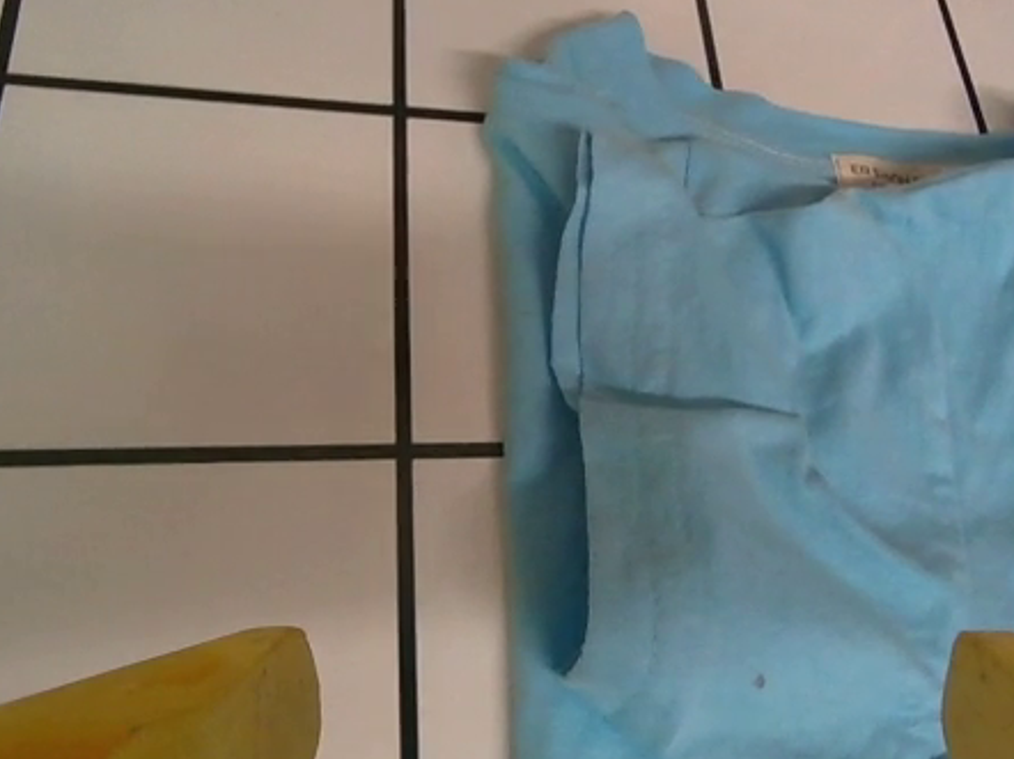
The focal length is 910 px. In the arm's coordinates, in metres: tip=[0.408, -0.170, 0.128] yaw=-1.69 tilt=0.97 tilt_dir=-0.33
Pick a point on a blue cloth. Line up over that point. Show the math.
Blue cloth: at (833, 429)
Spot straight below the gripper: (469, 744)
Gap right in the image ≈ 0.093 m
Gap up in the image ≈ 0.082 m
Image right, in the arm's axes = (cos(yaw), sin(yaw)) = (cos(-1.69), sin(-1.69)) = (-0.119, -0.993)
Image up, in the arm's axes = (-sin(yaw), cos(yaw)) = (0.993, -0.119)
Move = gap right · image right + gap up · image up = 0.093 · (-0.119, -0.993) + 0.082 · (0.993, -0.119) = (0.070, -0.102) m
Target = tip + move = (0.408, -0.170) + (0.070, -0.102) = (0.478, -0.272) m
Distance to move = √(0.070² + (-0.102)²) = 0.124 m
Lined up already (within 0.02 m)? 0.124 ≥ 0.02, so no
